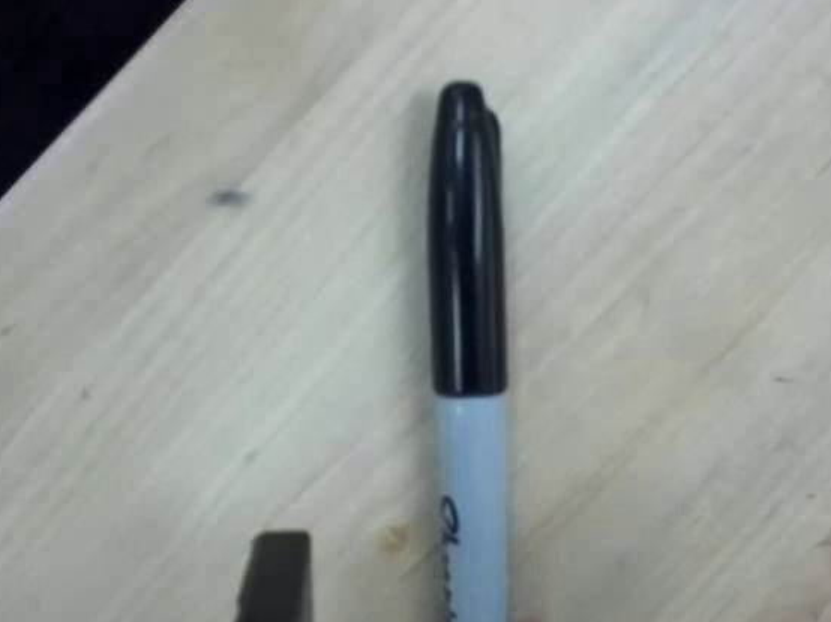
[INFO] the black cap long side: 5.0cm.
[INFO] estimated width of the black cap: 1.2cm.
